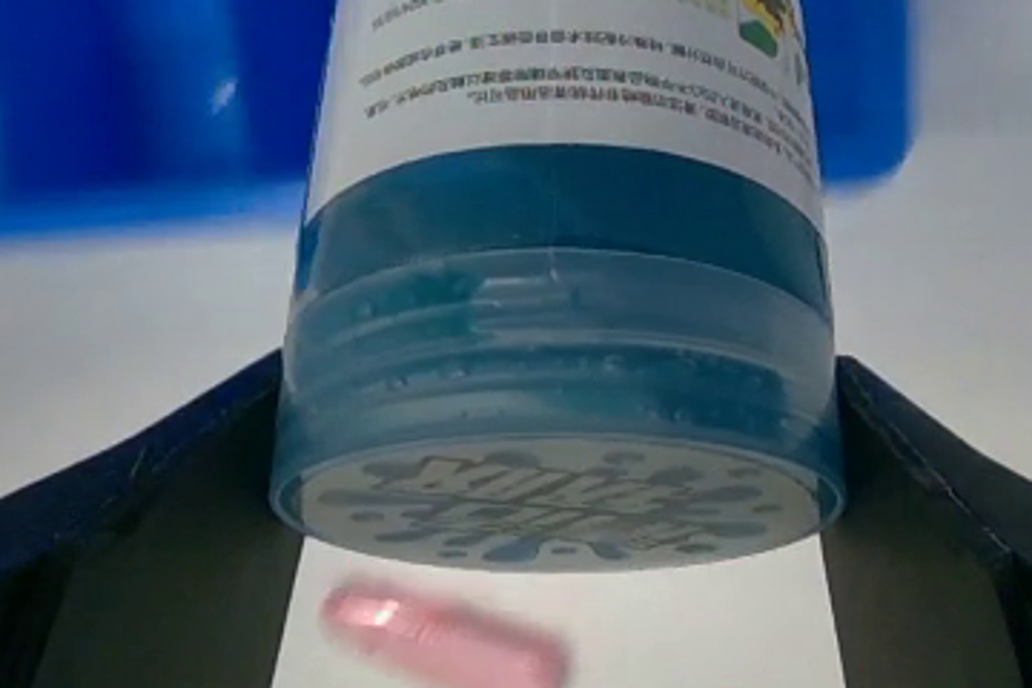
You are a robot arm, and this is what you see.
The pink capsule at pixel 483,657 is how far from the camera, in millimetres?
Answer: Close to 380 mm.
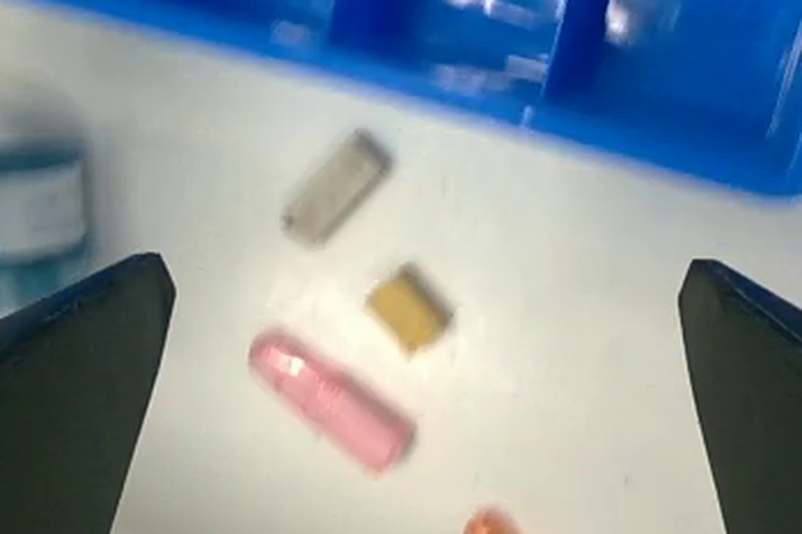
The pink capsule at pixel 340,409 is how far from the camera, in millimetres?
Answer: Close to 413 mm.
